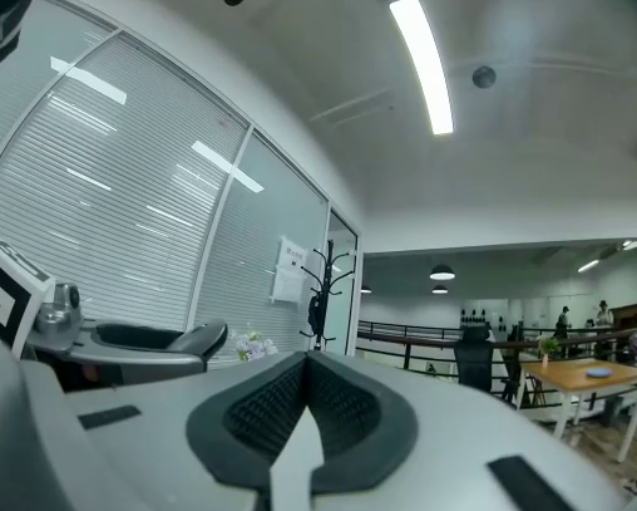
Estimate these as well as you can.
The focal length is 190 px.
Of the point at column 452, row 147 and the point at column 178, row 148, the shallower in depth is the point at column 178, row 148.
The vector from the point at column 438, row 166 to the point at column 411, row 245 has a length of 1.36 m.
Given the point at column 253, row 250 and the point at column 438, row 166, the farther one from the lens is the point at column 438, row 166.
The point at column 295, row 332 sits 1.43 m from the camera.
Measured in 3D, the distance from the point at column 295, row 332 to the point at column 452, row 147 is 3.18 m.
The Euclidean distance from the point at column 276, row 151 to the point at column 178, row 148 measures 0.76 m.
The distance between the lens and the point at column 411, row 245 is 2.47 m.
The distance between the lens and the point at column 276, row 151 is 1.35 m.
